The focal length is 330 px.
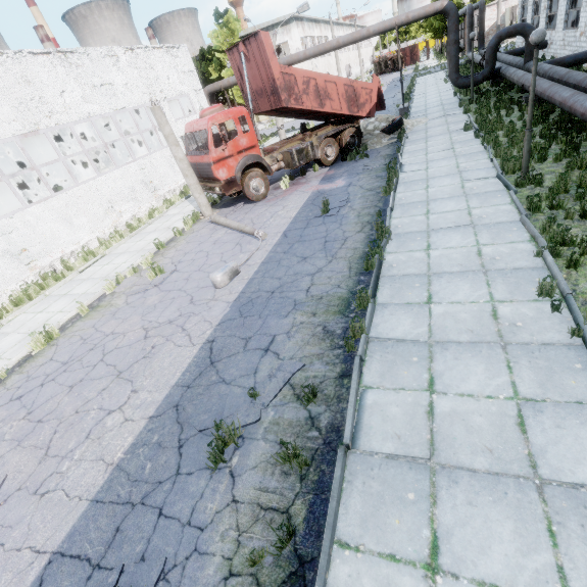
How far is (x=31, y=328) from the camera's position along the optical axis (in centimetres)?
1005

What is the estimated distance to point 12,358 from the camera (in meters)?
8.44

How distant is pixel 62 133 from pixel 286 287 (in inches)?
1306

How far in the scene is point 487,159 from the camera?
1113 cm

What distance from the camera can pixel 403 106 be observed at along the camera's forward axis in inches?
834

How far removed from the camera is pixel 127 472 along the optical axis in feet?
16.0

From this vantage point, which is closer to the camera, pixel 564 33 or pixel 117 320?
pixel 117 320

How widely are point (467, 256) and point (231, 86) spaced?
77.1 ft

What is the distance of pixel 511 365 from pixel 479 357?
40 cm

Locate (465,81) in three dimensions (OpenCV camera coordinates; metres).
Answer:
(10.26, -12.71, 19.31)

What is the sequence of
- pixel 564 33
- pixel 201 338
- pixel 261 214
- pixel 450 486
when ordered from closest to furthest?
pixel 450 486 → pixel 201 338 → pixel 261 214 → pixel 564 33

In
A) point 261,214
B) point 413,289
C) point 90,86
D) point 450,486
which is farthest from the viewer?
point 90,86

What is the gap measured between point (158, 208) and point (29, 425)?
1333 cm

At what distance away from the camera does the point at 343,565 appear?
3.30 meters

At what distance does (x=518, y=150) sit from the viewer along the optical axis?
10684mm

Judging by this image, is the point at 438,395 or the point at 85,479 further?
the point at 85,479

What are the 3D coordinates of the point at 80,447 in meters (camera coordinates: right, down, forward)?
(-3.58, 2.58, 5.52)

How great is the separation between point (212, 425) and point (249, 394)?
2.33ft

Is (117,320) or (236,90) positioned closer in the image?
(117,320)

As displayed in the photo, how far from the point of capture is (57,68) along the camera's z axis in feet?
46.8

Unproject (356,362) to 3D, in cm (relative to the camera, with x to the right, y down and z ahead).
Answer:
(100, 109, 519)

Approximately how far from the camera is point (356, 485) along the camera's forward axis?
3.87m

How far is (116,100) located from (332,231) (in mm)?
15150
